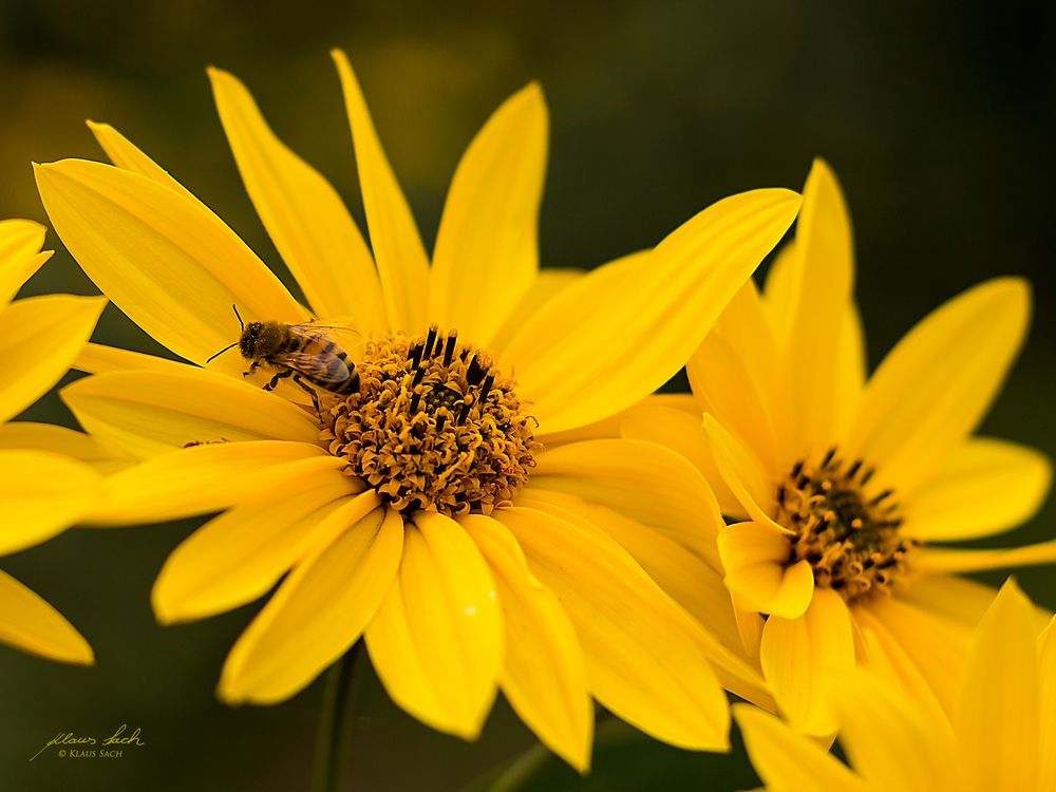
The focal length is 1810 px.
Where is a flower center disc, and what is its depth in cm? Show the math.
Position in the image: (432, 426)
Edges: (326, 402), (529, 468)
Apparent size = sqrt((529 - 326)**2 + (468 - 402)**2) = 213 px
True size ~ 2.0 cm
Depth = focal length * true size / apparent size = 1810 * 2.0 / 213 = 17.0 cm
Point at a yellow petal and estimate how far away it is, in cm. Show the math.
Position in the image: (643, 312)
Edges: (531, 400), (793, 193)
Apparent size = sqrt((793 - 531)**2 + (400 - 193)**2) = 334 px
True size ~ 3.2 cm
Depth = focal length * true size / apparent size = 1810 * 3.2 / 334 = 17.3 cm
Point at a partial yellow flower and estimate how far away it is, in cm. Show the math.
Position in the image: (412, 428)
Edges: (53, 164), (766, 697)
Apparent size = sqrt((766 - 53)**2 + (697 - 164)**2) = 890 px
True size ~ 8.1 cm
Depth = focal length * true size / apparent size = 1810 * 8.1 / 890 = 16.5 cm
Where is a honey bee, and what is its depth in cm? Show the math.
Position in the image: (297, 356)
Edges: (240, 336), (358, 378)
Apparent size = sqrt((358 - 240)**2 + (378 - 336)**2) = 125 px
True size ~ 1.2 cm
Depth = focal length * true size / apparent size = 1810 * 1.2 / 125 = 17.4 cm
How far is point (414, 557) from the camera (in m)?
0.159
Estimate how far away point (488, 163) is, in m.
0.191
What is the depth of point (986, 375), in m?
0.202
